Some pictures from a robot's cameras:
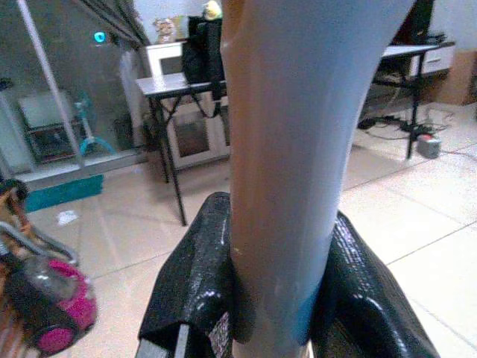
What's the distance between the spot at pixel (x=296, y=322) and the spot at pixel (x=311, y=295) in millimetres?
8 millimeters
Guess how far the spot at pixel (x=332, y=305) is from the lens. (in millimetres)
60 millimeters
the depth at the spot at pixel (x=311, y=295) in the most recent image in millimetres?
63 millimeters
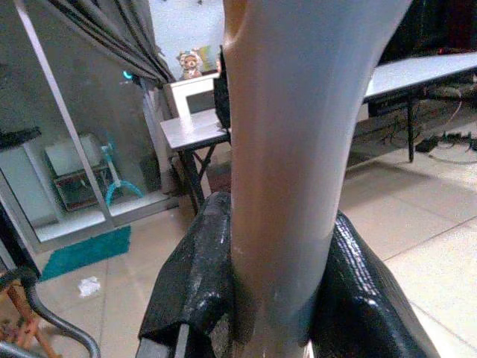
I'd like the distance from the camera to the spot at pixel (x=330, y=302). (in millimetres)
62 millimeters
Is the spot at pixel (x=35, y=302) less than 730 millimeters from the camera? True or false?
false
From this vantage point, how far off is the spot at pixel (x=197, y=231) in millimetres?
68 millimeters
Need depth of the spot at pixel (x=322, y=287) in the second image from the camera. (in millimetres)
65 millimeters
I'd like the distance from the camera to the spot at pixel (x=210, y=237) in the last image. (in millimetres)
65 millimeters
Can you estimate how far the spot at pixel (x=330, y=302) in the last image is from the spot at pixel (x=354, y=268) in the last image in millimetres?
9 millimeters
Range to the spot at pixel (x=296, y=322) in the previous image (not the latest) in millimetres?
66 millimeters
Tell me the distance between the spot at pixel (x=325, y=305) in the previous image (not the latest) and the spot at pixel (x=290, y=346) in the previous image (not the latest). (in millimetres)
16 millimeters
